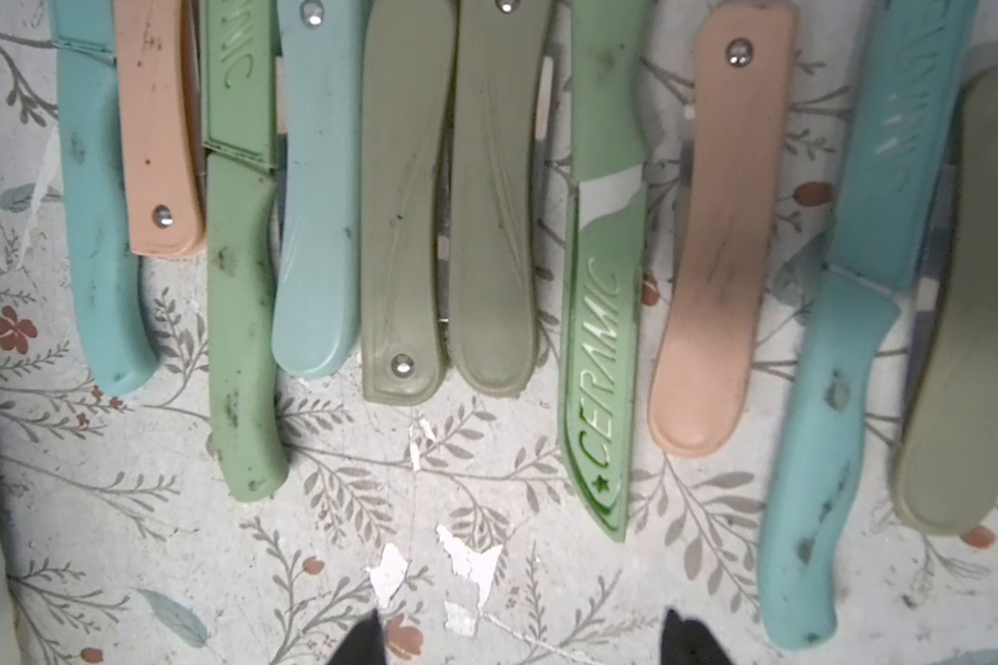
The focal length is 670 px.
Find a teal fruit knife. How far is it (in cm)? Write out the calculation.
Position in the image: (893, 149)
Endpoints: (831, 235), (918, 255)
Span in pixels = √((918 - 831)² + (255 - 235)²) = 89 px
Physical span ≈ 1.9 cm
Distance from the camera = focal length × physical span / span in pixels = 670 × 1.9 / 89 = 14.3 cm
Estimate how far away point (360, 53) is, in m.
0.165
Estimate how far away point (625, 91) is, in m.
0.156
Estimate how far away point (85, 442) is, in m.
0.204
